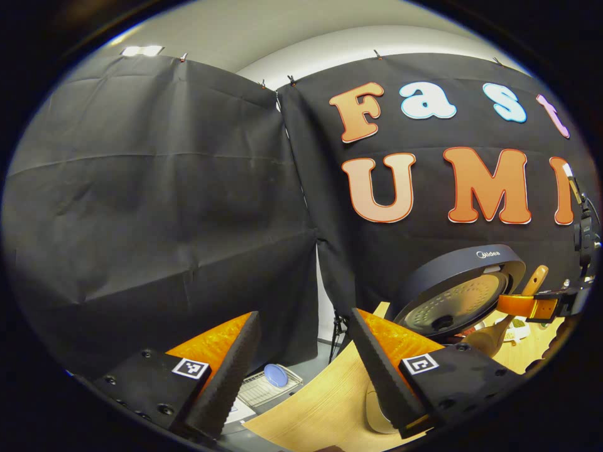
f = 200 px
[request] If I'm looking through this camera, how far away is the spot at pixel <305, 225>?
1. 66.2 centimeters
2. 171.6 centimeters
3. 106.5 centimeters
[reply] 3
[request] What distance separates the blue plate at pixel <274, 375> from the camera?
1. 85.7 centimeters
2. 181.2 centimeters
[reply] 1
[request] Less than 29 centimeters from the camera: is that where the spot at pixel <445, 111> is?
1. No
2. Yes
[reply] 1
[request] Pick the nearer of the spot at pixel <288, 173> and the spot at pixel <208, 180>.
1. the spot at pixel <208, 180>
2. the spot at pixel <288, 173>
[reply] 1
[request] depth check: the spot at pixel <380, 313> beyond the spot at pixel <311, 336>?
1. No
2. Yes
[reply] 1
